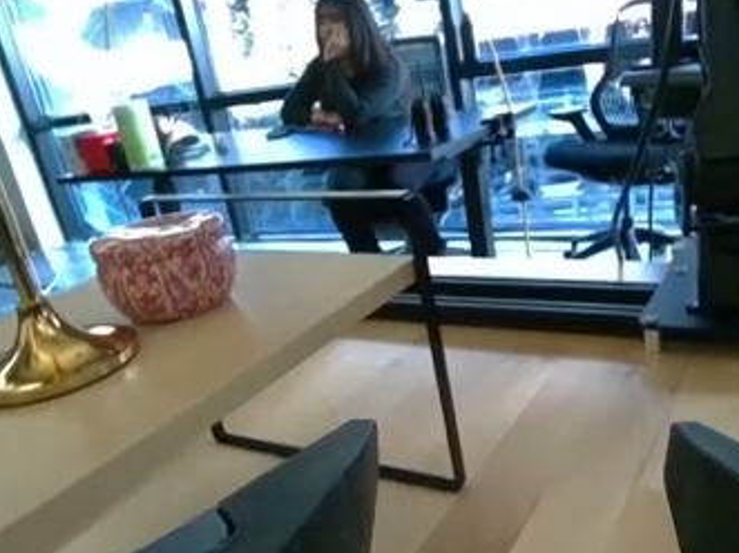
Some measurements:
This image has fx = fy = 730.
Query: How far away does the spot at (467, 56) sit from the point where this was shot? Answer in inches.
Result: 134.3 in
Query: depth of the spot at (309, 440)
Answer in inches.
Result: 20.4 in
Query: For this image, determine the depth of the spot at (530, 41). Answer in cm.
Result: 326.8 cm
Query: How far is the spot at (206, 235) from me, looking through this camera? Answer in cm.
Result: 35.4 cm
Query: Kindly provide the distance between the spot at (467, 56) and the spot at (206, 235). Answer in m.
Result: 3.262 m
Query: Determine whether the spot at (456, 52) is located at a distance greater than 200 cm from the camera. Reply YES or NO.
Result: YES
